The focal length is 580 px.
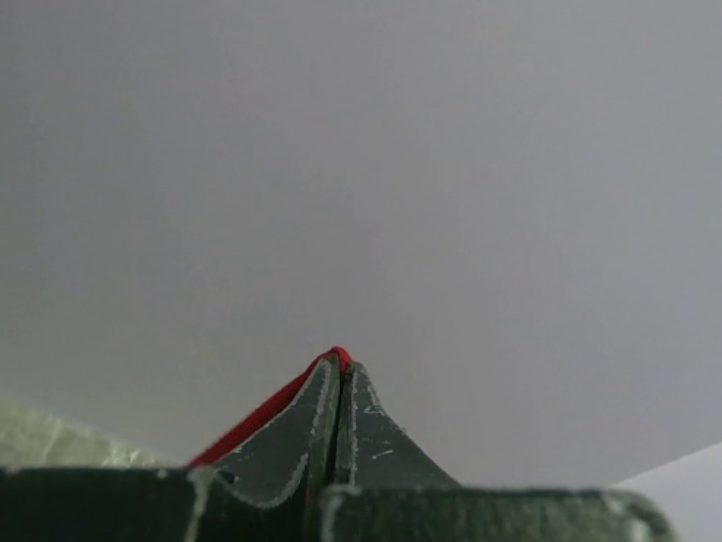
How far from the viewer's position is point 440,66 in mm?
433

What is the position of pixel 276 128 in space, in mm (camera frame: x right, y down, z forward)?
(-65, -110, 450)

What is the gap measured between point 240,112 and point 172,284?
19.2 cm

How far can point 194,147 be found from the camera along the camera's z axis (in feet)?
1.48

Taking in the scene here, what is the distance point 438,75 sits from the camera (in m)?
0.44

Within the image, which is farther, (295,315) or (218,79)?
(295,315)

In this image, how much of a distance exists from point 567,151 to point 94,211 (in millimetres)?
404

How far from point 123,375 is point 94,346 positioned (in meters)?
0.05

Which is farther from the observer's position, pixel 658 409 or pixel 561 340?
pixel 658 409

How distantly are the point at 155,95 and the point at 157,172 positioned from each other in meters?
0.07

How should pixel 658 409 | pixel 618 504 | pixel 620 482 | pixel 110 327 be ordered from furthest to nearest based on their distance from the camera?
pixel 620 482, pixel 658 409, pixel 110 327, pixel 618 504

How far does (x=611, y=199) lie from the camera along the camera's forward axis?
21.26 inches

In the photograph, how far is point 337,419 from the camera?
0.10 metres

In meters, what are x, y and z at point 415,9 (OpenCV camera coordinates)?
(0.037, -0.180, 0.404)

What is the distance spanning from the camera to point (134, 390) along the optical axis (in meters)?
0.65

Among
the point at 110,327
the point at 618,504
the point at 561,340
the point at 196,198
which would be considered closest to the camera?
the point at 618,504

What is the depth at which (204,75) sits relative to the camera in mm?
416

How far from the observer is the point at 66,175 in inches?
17.88

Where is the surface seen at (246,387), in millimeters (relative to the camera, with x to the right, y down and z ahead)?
(-134, 137, 668)

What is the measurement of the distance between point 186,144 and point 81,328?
0.796 feet

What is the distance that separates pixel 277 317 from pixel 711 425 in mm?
738

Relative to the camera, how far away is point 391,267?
0.56 meters

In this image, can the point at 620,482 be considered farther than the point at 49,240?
Yes
